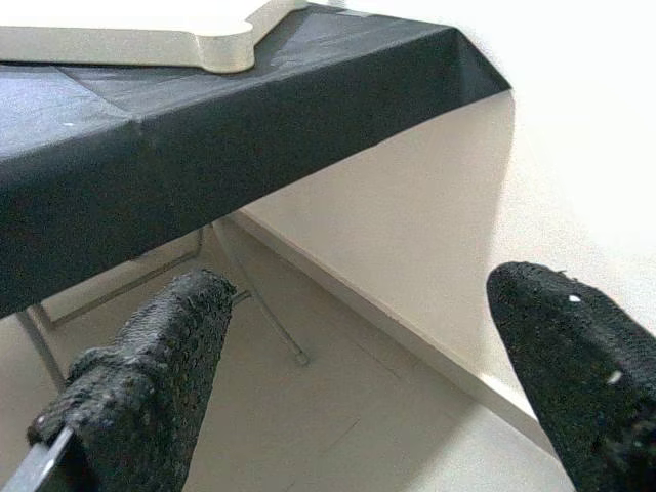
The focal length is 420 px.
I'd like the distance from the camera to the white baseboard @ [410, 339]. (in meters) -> Looks like 0.980m.
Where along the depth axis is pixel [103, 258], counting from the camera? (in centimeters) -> The camera is 29.4cm from pixel [103, 258].
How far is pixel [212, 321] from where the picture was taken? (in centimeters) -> It's about 8.6cm away.
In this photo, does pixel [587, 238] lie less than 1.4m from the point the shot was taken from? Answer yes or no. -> Yes
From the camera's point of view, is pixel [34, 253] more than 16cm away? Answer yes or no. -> Yes
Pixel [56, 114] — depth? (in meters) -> Roughly 0.288m from the viewpoint.
